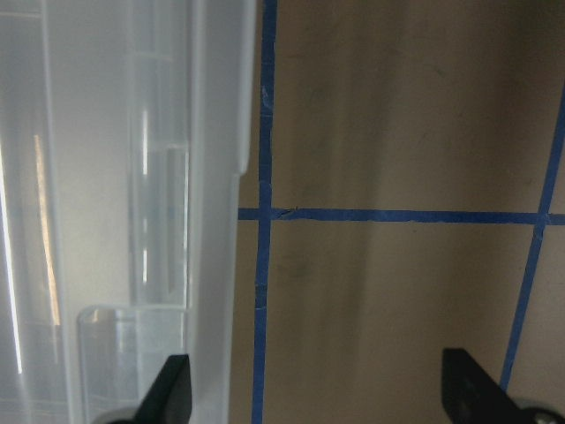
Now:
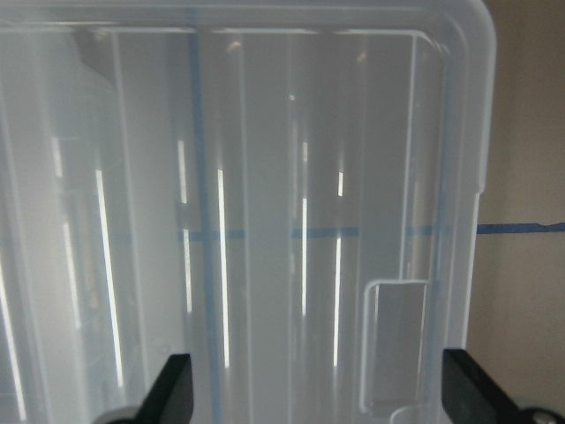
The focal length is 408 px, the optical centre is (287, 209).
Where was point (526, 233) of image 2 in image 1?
out of view
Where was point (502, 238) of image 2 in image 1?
out of view
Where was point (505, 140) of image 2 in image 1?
out of view
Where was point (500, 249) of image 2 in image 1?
out of view
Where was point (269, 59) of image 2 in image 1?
out of view
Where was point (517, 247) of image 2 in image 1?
out of view
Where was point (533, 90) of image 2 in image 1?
out of view
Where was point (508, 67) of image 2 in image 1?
out of view
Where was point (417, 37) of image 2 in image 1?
out of view
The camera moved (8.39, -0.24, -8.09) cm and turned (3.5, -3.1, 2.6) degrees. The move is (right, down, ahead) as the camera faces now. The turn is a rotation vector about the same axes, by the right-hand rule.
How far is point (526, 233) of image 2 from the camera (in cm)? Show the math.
Same point in image 1: out of view, so can't triangulate
Depth ≈ 42.4 cm
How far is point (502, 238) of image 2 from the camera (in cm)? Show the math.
Same point in image 1: out of view, so can't triangulate
Depth ≈ 42.4 cm
